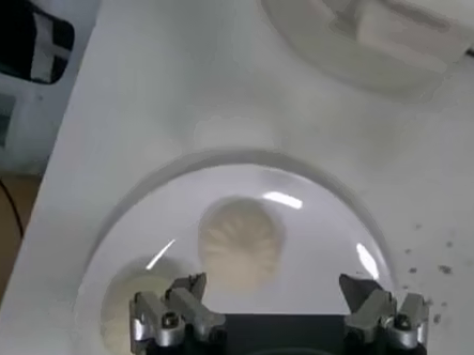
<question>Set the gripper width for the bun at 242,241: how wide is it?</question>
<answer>Around 3.4 inches across.</answer>
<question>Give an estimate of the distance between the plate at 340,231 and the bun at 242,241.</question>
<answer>About 4.1 inches, straight-line.</answer>
